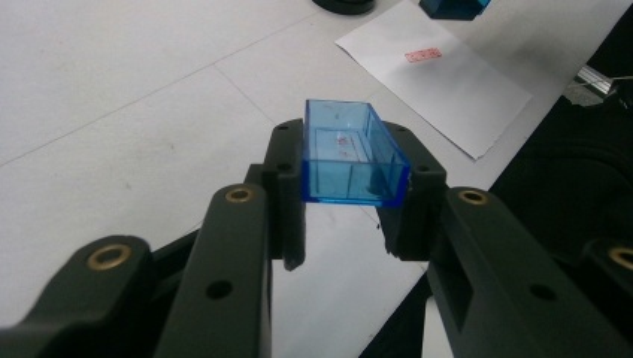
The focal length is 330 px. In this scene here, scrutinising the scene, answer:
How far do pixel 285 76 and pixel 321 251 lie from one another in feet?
0.433

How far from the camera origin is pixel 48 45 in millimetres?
211

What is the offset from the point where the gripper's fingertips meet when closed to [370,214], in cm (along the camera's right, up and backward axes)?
(2.9, -2.6, -9.3)

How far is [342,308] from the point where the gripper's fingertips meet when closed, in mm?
97

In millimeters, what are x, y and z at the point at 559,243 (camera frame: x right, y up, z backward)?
(170, -45, -226)

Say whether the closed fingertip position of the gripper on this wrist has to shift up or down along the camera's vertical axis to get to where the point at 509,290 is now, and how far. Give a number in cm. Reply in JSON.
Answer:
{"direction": "down", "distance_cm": 2.3}

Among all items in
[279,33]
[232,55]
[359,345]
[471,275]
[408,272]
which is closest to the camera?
[471,275]

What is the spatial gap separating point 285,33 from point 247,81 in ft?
0.204

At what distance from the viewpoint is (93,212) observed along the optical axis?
6.64 inches

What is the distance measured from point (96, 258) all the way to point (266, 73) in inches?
7.90

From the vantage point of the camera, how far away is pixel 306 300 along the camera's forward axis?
17.0 centimetres

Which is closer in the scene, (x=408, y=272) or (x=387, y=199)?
(x=387, y=199)

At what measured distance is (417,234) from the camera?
92mm

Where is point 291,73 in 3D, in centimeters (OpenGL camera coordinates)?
(-1.9, 7.9, -24.3)

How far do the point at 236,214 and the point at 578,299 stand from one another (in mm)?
64

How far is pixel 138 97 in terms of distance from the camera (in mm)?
207

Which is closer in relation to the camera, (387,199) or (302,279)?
(387,199)

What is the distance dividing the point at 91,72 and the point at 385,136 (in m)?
0.205

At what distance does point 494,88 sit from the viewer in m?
0.280

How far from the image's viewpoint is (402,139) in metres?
0.110

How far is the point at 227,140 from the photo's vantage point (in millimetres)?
205

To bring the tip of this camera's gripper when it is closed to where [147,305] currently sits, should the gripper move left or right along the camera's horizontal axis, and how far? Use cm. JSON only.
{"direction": "left", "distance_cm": 3.6}

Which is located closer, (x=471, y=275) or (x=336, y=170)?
(x=471, y=275)

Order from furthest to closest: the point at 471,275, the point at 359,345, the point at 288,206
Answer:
the point at 359,345, the point at 288,206, the point at 471,275

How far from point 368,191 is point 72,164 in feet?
0.571

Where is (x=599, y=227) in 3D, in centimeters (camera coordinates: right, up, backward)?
(19.8, -3.4, -22.5)

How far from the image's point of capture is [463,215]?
72mm
